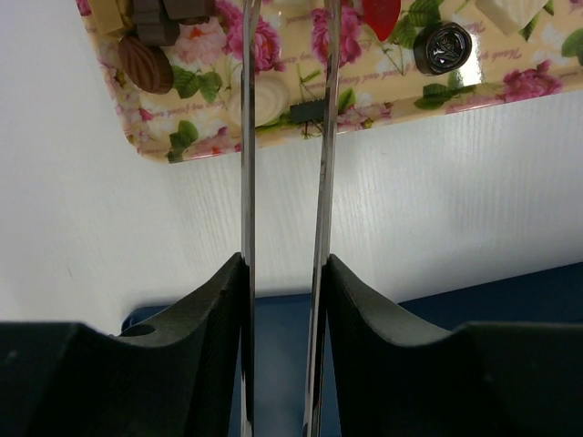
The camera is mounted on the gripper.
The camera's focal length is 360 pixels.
Cutting the print down the middle and keeping only the right piece, would you still have most of the floral tray at (x=183, y=125)?
=> no
If the floral tray at (x=183, y=125) gets towed away from the middle of the image, which side goes first, left or right?
=> left
